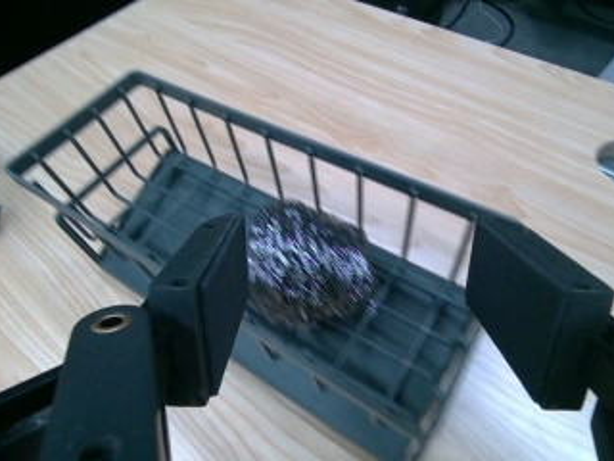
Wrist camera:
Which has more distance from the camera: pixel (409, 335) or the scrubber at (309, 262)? pixel (409, 335)
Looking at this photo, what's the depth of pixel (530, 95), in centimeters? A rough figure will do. 35 centimeters
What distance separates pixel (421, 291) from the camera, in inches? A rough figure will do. 9 inches
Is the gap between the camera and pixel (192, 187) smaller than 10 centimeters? no
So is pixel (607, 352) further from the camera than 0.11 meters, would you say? no
